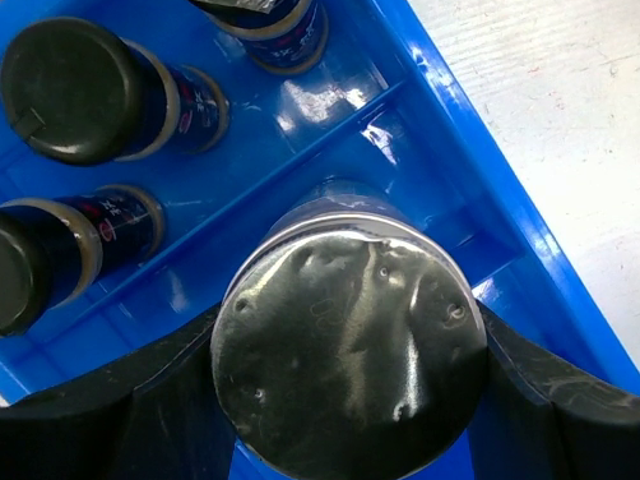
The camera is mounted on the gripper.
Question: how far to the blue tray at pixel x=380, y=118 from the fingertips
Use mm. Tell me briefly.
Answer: It measures 124 millimeters.

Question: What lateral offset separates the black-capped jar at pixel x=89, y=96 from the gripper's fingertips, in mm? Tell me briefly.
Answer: About 74 millimeters to the left.

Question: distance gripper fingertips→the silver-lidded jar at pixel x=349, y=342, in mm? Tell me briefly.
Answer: The silver-lidded jar at pixel x=349, y=342 is 45 millimeters away.

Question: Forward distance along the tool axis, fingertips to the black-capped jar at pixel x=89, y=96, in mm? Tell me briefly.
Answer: About 39 millimeters, forward only.

